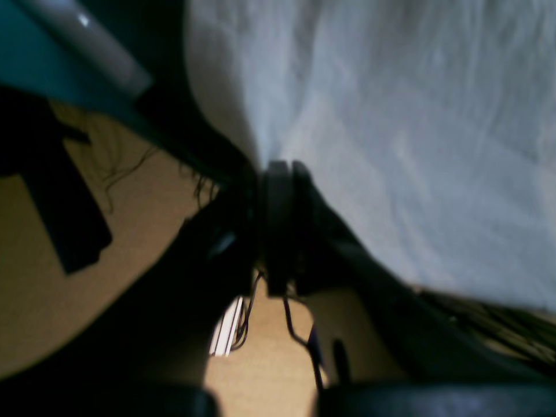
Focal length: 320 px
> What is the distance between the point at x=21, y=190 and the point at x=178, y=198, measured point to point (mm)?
Measured in 3D, the distance from the point at x=21, y=190 to the point at x=178, y=198 is 368 millimetres.
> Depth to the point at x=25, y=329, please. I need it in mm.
The point at x=25, y=329 is at a depth of 776 millimetres.
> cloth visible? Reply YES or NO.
YES
